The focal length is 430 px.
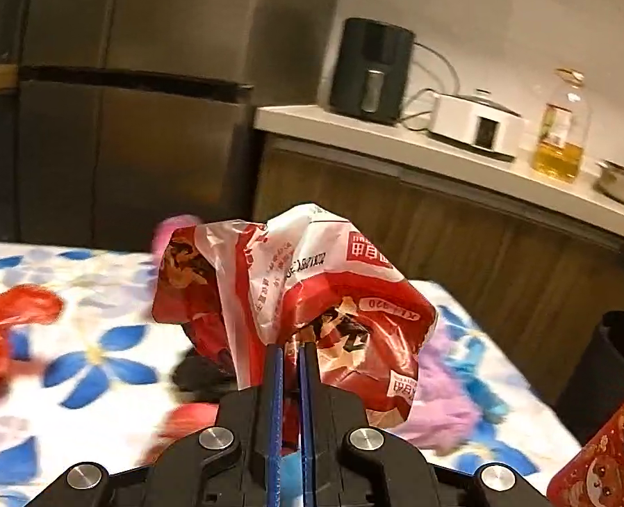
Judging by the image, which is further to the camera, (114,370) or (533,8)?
(533,8)

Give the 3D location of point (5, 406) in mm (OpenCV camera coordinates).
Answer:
(-213, 108, 225)

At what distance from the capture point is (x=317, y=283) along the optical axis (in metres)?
0.133

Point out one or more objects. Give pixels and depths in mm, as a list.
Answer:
- black bag (200, 374): 278 mm

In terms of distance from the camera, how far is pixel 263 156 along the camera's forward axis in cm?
96.5

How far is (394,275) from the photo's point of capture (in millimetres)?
148

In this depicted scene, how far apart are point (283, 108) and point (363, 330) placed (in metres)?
0.923

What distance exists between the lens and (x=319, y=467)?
0.239 feet

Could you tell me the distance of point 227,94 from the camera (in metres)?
0.812

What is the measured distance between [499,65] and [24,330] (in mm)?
1461

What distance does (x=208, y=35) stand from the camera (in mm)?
762

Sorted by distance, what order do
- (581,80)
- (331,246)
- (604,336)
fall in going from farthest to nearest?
1. (581,80)
2. (604,336)
3. (331,246)

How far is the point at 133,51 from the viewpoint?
2.640 feet

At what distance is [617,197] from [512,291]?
0.573 meters

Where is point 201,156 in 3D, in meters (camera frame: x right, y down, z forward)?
(-0.232, -0.205, 0.861)

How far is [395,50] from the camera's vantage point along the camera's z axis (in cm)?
111.2

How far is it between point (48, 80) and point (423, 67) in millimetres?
1148

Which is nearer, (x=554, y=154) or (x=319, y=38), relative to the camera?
(x=554, y=154)
